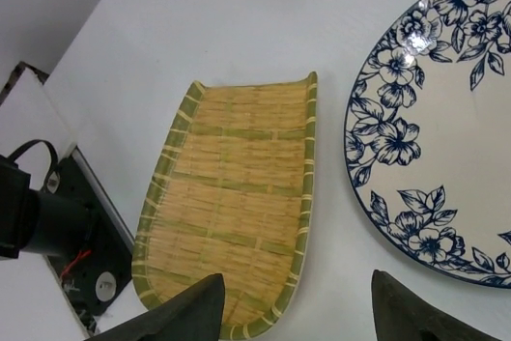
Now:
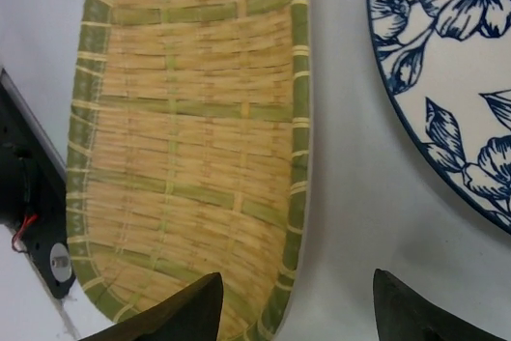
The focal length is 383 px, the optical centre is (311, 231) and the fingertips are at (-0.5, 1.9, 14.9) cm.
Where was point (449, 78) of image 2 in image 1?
[382, 182]
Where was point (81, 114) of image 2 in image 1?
[158, 182]
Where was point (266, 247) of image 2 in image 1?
[277, 268]
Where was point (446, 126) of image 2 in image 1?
[380, 204]
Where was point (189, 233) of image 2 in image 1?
[221, 263]
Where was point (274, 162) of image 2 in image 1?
[287, 219]
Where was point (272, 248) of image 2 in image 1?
[282, 268]
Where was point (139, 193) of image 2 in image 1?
[187, 236]
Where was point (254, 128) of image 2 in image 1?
[274, 200]
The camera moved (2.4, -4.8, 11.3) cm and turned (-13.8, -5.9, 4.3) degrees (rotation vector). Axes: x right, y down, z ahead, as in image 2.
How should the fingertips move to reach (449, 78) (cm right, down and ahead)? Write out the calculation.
In image 1: (382, 182)
Lens distortion: small
With the camera's turn undone = (382, 182) rotated by (13.8, 5.9, -4.3) degrees = (422, 73)
Disparity in x = 422 - 449 = -27 px
Pixels from centre = 422 - 311 = 111 px
Depth = (focal length * move right - pixels from centre * move ahead) / disparity = (383 * 2.4 - 111 * 11.3) / (-27) = (919.2 - 1254.3) / (-27) = -335.1 / (-27) = 12.4 cm
Right of the camera = (x - centre x) * depth / focal length = (449 - 311) * 12.4 / 383 = 4.5 cm
Down from the camera = (y - centre y) * depth / focal length = (78 - 231) * 12.4 / 383 = -5.0 cm
Offset = (right, down, depth) - fingertips = (4.5, -5.0, 12.4) - (-0.5, 1.9, 14.9) = (5.0, -6.9, -2.5) cm
Is that point where the fingertips would close? no
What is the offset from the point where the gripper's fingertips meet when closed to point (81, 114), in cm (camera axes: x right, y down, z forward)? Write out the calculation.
In image 1: (158, 182)
Lens distortion: small
With the camera's turn undone = (158, 182) rotated by (13.8, 5.9, -4.3) degrees = (188, 98)
Disparity in x = 188 - 81 = 107 px
Pixels from centre = 188 - 311 = -123 px
Depth = (focal length * move right - pixels from centre * move ahead) / disparity = (383 * 2.4 - (-123) * 11.3) / 107 = (919.2 - (-1389.9)) / 107 = 2309.1 / 107 = 21.6 cm
Right of the camera ~ -13.1 cm
Down from the camera ~ -6.7 cm
Offset = (right, down, depth) - fingertips = (-13.1, -6.7, 21.6) - (-0.5, 1.9, 14.9) = (-12.6, -8.6, 6.7) cm
Is that point where the fingertips would close? no
